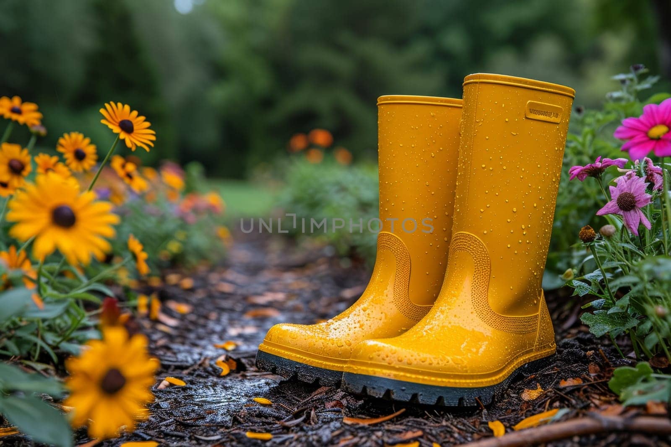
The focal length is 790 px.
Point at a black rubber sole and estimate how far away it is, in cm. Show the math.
Position in the image: (433, 390)
Endpoints: (346, 390), (550, 362)
Apparent size = sqrt((550 - 346)^2 + (390 - 362)^2) = 206 px
Real size ≈ 19.1 cm
Depth = focal length * real size / apparent size = 790 * 19.1 / 206 = 73.2 cm
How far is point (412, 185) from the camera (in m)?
0.908
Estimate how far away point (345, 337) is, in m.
0.842
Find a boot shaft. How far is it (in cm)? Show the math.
Position in the image: (509, 182)
Endpoints: (505, 315), (513, 78)
Apparent size = sqrt((513 - 505)^2 + (315 - 78)^2) = 237 px
Real size ≈ 24.4 cm
Depth = focal length * real size / apparent size = 790 * 24.4 / 237 = 81.3 cm
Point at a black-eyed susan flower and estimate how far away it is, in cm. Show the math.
Position in the image: (62, 219)
Endpoints: (9, 200), (111, 236)
Apparent size = sqrt((111 - 9)^2 + (236 - 200)^2) = 108 px
Real size ≈ 8.6 cm
Depth = focal length * real size / apparent size = 790 * 8.6 / 108 = 62.9 cm
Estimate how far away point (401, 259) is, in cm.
89.9
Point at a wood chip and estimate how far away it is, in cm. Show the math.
Position in the image: (371, 419)
Endpoints: (343, 422), (404, 410)
Apparent size = sqrt((404 - 343)^2 + (422 - 410)^2) = 62 px
Real size ≈ 5.9 cm
Depth = focal length * real size / apparent size = 790 * 5.9 / 62 = 75.2 cm
